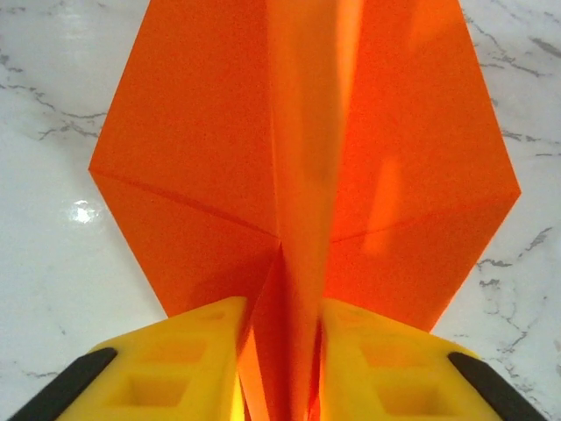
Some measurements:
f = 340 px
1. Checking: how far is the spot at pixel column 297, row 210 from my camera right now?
100 millimeters
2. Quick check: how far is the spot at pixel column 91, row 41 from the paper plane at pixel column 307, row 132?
67 millimeters
